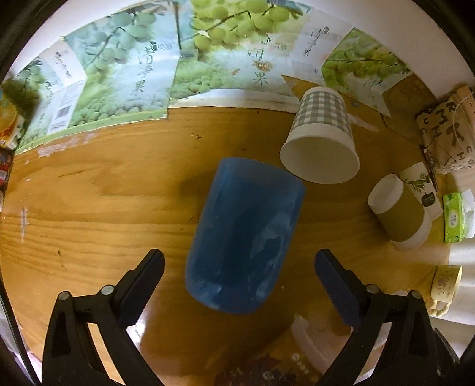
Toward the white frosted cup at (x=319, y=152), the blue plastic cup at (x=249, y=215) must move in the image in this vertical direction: up.
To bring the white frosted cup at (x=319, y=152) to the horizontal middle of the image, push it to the left.
